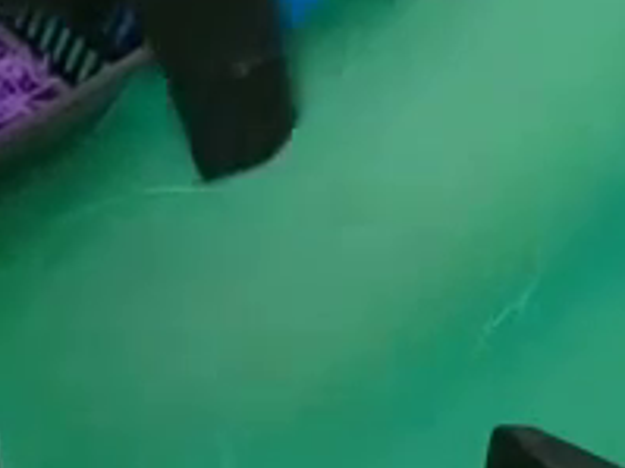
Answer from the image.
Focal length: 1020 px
Q: What's the depth to the spot at 89,102? Measure in cm.
A: 32.9
Q: Find the depth of the spot at 359,334. Measure in cm.
A: 37.5
Q: How far does the camera sit from the spot at 142,124? Measure in cm.
A: 39.0
Q: What distance is there between the spot at 369,375 and the spot at 359,334? Measure in cm.
A: 1.7
Q: closer one? the spot at 281,202 / the spot at 287,397
A: spot at 287,397
Q: What depth does the camera see the spot at 98,164 at? Measure in cm.
A: 36.7
Q: Tell me if the spot at 369,375 is beyond 30 cm from the camera. Yes or no?
A: Yes.
Q: Tell me how far it is between the spot at 142,124 and the spot at 89,102. Measure in cm.
A: 6.1
